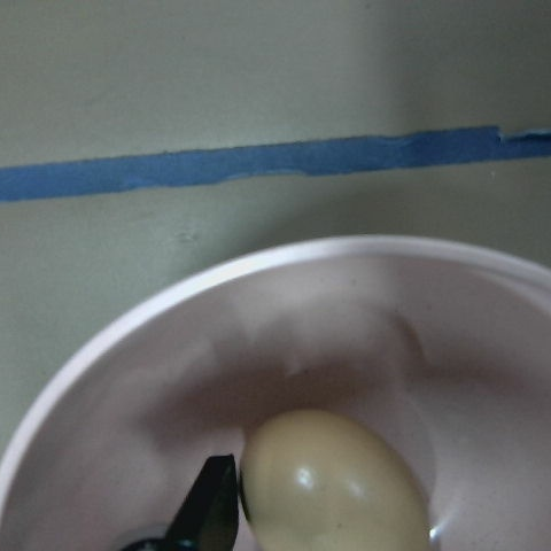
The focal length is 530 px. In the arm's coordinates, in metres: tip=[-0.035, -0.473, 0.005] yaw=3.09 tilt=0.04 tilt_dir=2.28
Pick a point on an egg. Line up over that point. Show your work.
Egg: at (327, 487)
Where the gripper would land: (393, 468)
Gap right in the image ≈ -0.018 m
Gap up in the image ≈ 0.009 m (measured parallel to the ground, though from here the point appears below the landing spot)
Image right, in the arm's axes = (cos(yaw), sin(yaw)) = (cos(3.09), sin(3.09)) = (-0.999, 0.052)
Image up, in the arm's axes = (-sin(yaw), cos(yaw)) = (-0.052, -0.999)
Move = gap right × image right + gap up × image up = -0.018 × (-0.999, 0.052) + 0.009 × (-0.052, -0.999) = (0.018, -0.010) m
New position = tip + move = (-0.035, -0.473) + (0.018, -0.010) = (-0.017, -0.483) m
Distance to move = √(0.018² + (-0.010)²) = 0.021 m
Lined up before moving (within 0.02 m)? 0.021 ≥ 0.02, so no
